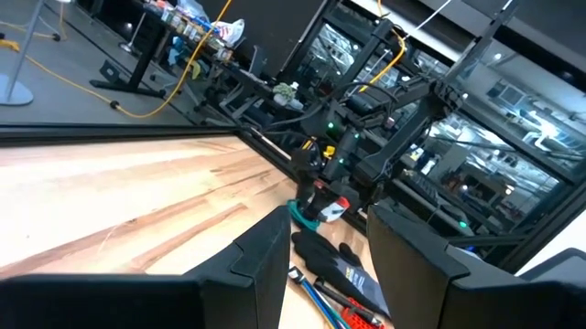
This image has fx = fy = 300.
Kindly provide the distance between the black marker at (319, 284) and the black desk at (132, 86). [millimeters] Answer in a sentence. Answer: The actual distance between the black marker at (319, 284) and the black desk at (132, 86) is close to 3045mm.
